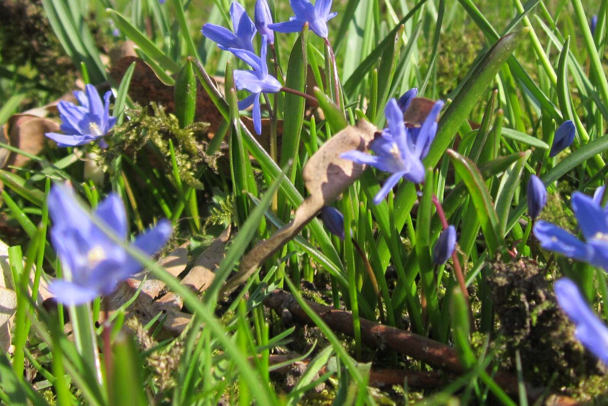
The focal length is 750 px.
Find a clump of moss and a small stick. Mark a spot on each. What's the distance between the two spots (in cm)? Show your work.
Clump of moss: at (535, 325), depth ≈ 22.1 cm
Small stick: at (444, 361), depth ≈ 22.9 cm
Difference across the image ≈ 2.9 cm
Depth difference = 22.9 − 22.1 = 0.8 cm
Distance = √(difference across the image² + depth difference²) = √(2.9² + 0.8²) = 3.0 cm
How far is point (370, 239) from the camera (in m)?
0.26
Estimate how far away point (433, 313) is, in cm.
24.8
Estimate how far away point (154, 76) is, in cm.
38.5
